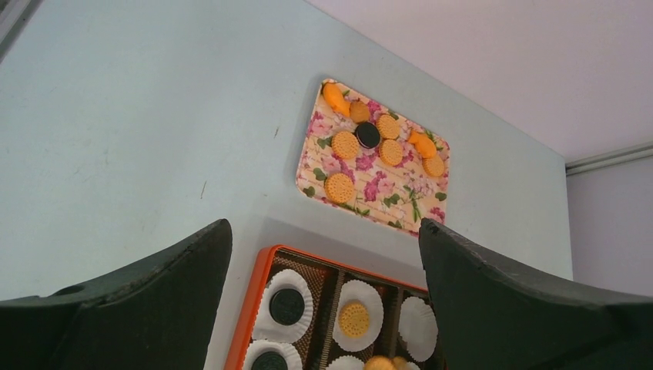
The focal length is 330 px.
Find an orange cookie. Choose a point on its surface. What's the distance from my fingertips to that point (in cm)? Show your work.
Where the fingertips would meet: at (325, 225), depth: about 14.9 cm
Orange cookie: at (355, 317), depth: about 47.8 cm
Ahead = object depth - fingertip depth = 47.8 - 14.9 = 32.9 cm
Right of the fingertips: about 4.0 cm
Down from the fingertips: about 17.3 cm
Distance = sqrt(ahead^2 + right^2 + down^2) = sqrt(32.9^2 + 4.0^2 + 17.3^2) = 37.4 cm
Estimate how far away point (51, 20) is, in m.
0.396
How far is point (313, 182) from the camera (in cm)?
50.9
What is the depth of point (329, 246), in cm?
50.1
